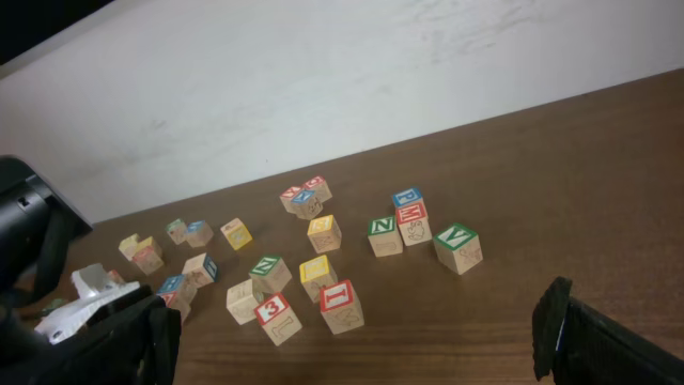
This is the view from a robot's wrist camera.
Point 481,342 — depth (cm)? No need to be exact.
Looks like 26 centimeters.
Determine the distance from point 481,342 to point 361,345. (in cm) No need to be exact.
I'd say 10 centimeters.
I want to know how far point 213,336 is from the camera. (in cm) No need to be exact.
Looks like 37 centimeters.
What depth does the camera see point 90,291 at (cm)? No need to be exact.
28 centimeters.
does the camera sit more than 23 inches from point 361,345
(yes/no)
No
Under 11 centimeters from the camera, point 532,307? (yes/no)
No
